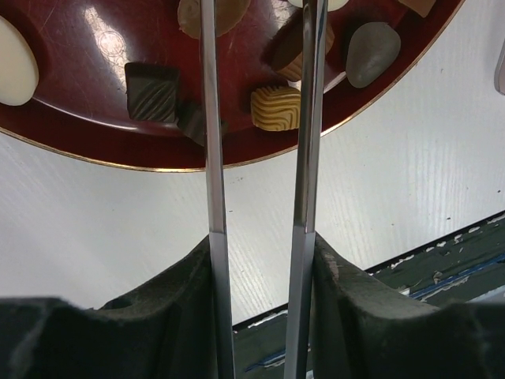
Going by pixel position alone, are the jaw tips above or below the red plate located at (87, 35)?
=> Below.
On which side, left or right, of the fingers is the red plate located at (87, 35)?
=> Left.
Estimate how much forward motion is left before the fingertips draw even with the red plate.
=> Around 8.2 centimetres.
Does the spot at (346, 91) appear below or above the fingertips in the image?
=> Above.
